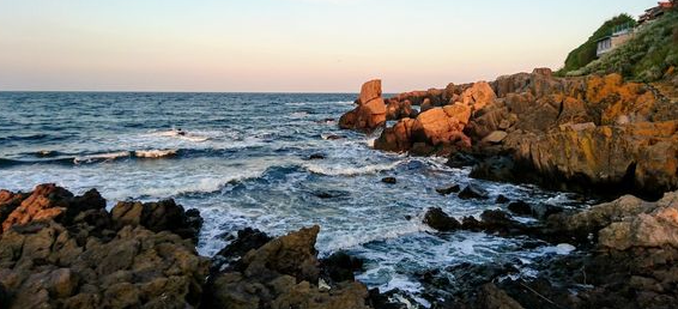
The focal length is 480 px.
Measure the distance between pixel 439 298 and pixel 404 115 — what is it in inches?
2078

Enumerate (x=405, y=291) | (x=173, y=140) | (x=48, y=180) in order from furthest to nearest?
(x=173, y=140), (x=48, y=180), (x=405, y=291)

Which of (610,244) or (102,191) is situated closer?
(610,244)

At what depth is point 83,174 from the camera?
28341 millimetres

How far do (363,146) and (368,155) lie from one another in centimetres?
470

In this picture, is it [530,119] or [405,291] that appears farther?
[530,119]

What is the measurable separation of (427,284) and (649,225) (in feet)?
20.5

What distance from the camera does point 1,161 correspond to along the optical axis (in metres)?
31.9

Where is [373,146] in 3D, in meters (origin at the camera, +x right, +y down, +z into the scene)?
(2.76, -0.63, 38.95)

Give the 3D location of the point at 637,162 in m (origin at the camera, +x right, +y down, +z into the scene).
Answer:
(12.19, 0.32, 19.58)

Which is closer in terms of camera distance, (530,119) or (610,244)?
(610,244)

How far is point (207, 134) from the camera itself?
5118 centimetres

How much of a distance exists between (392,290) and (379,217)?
697 cm

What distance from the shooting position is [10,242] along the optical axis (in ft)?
35.8

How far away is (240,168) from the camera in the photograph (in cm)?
3096

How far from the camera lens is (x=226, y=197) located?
2251 cm

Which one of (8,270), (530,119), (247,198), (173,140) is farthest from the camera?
(173,140)

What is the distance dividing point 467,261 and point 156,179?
19.0 meters

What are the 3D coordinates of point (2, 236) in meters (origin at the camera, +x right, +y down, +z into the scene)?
(-7.72, 1.88, 11.15)

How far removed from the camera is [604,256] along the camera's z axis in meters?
12.8

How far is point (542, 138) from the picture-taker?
23281mm

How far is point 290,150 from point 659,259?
30322 millimetres

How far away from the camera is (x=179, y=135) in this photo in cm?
4898
